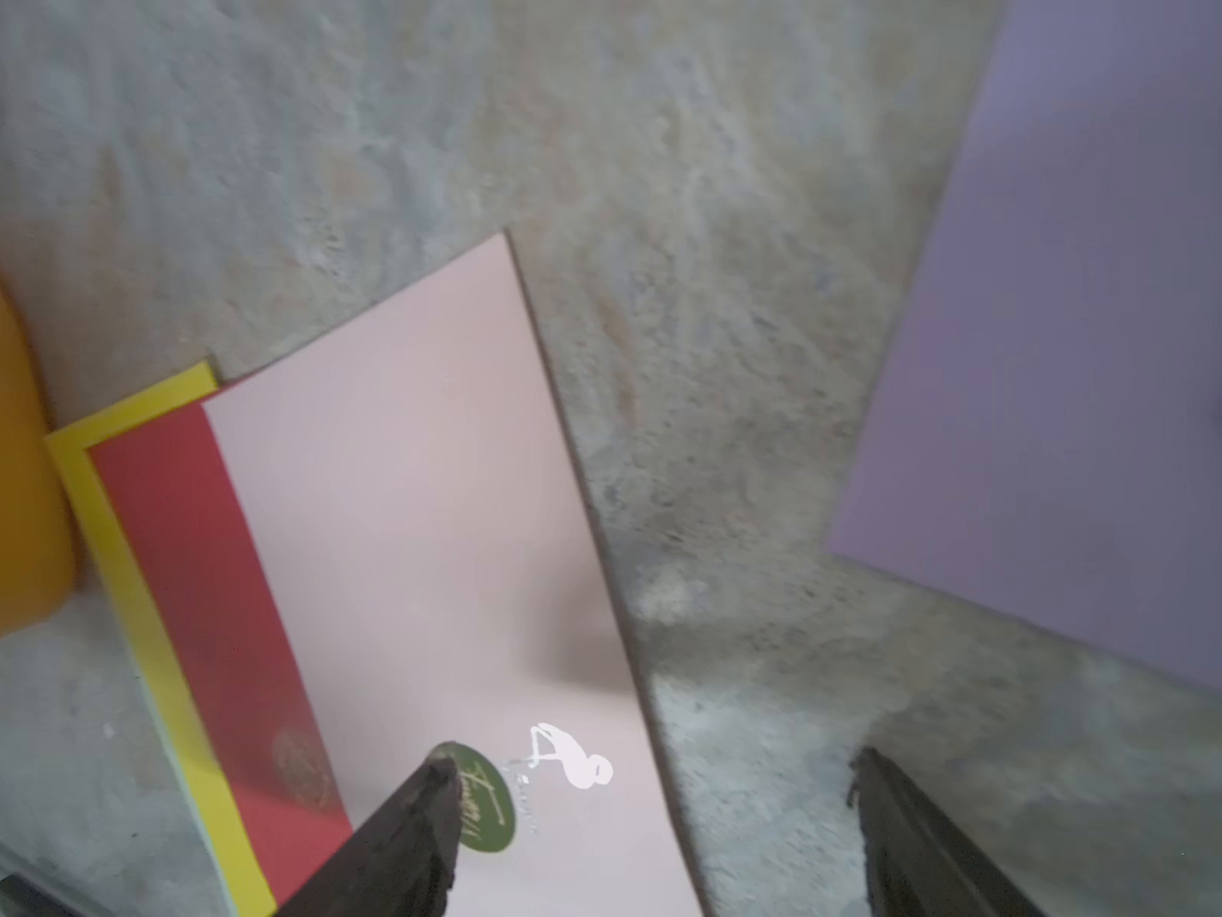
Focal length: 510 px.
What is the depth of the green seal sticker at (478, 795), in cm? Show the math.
True span ≈ 3.2 cm
Edges: (460, 743), (497, 851)
Apparent span = sqrt((497 - 460)^2 + (851 - 743)^2) = 114 px
Distance from the camera = focal length * true span / apparent span = 510 * 3.2 / 114 = 14.3 cm
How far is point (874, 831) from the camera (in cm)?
8.4
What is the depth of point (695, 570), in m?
0.101
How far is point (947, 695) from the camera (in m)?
0.087
